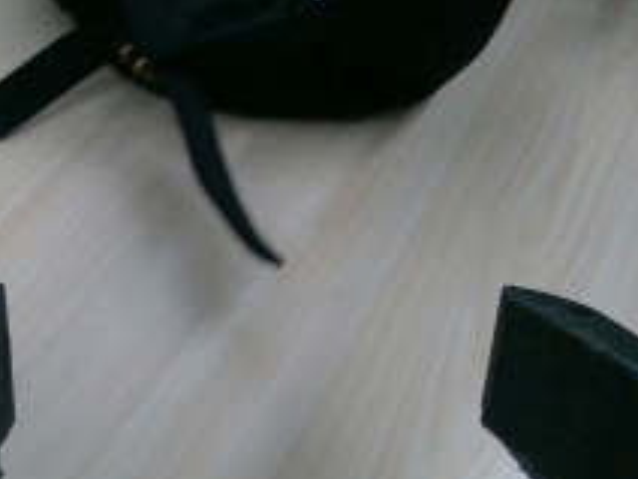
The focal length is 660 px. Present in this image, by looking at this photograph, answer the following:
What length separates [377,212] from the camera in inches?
9.32

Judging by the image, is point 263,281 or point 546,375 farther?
point 263,281

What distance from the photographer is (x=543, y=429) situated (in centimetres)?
9.1

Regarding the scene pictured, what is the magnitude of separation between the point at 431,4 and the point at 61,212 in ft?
0.437

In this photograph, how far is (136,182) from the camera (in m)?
0.227

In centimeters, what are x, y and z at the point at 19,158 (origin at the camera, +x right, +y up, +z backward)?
(-10.8, 3.0, -22.4)

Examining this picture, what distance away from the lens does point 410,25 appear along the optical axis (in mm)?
211

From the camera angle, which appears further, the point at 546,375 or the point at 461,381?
the point at 461,381

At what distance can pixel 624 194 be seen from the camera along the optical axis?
0.857 feet

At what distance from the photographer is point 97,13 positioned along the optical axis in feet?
0.797

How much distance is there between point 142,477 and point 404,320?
93 millimetres

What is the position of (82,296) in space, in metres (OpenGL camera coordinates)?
(-0.074, -0.018, -0.195)

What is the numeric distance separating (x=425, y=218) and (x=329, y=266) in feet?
0.136

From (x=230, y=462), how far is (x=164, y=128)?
0.426 ft

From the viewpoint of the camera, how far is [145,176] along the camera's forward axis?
229 mm

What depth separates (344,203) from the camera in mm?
237

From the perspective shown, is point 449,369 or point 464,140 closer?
point 449,369

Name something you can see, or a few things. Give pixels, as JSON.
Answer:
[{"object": "cap", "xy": [278, 13]}]
